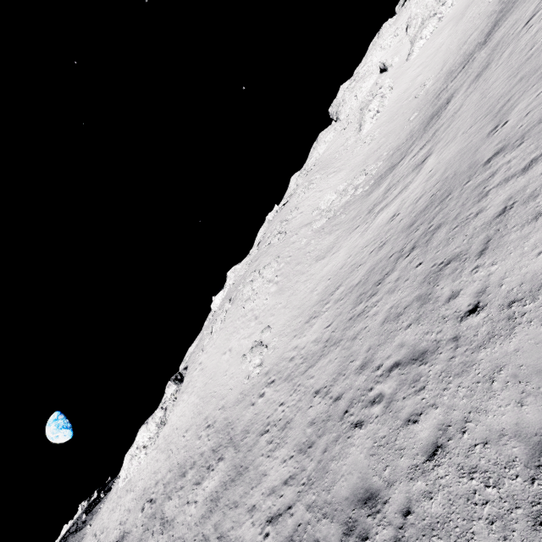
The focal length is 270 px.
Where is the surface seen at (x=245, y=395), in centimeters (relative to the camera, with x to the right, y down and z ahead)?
(-201, 973, 2111)

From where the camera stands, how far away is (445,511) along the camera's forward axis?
17.5ft

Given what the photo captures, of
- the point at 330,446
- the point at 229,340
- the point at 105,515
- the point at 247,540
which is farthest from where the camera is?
the point at 105,515

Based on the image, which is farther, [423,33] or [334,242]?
[423,33]

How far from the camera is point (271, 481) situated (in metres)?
11.6

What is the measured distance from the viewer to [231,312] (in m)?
37.4

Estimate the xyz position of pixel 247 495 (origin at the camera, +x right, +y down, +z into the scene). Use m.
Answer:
(-1.07, 10.31, 12.42)

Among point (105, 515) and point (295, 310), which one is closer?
point (295, 310)

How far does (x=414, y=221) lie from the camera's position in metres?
15.1

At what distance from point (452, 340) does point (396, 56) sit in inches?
2513

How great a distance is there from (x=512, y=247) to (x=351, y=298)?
351 inches

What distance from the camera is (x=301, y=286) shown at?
25.7 metres

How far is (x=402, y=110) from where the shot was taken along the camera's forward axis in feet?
124

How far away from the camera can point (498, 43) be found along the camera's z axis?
21953 millimetres

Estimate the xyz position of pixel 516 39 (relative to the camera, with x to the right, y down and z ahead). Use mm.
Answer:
(17048, -16106, 18844)

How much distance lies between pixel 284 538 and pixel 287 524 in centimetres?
35

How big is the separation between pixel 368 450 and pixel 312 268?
19320 mm

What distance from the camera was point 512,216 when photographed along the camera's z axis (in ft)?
29.1

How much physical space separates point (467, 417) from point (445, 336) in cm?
258

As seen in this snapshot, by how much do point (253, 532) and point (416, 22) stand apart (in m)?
73.9

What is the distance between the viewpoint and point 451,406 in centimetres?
657

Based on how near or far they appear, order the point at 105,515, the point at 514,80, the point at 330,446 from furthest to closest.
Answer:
1. the point at 105,515
2. the point at 514,80
3. the point at 330,446

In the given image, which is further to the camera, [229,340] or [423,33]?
[423,33]
